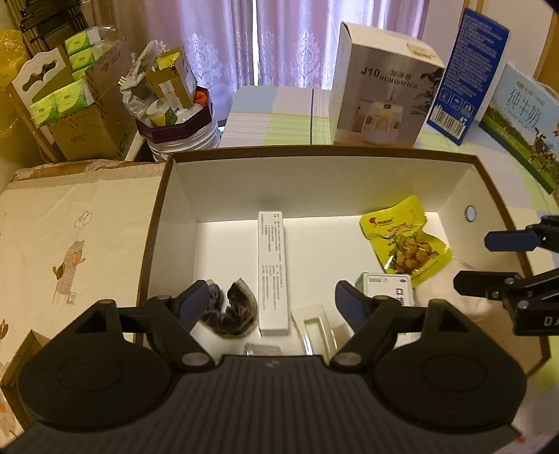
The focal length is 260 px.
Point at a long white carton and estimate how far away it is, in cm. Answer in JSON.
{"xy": [273, 276], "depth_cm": 22.9}
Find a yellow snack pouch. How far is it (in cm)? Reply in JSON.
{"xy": [405, 241], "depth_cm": 25.7}
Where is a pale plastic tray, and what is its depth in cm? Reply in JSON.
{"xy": [313, 323], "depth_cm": 22.1}
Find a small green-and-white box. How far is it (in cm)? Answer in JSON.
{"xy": [388, 286], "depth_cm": 23.2}
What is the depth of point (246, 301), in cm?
21.7
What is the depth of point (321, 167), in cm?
23.1
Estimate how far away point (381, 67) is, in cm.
25.2
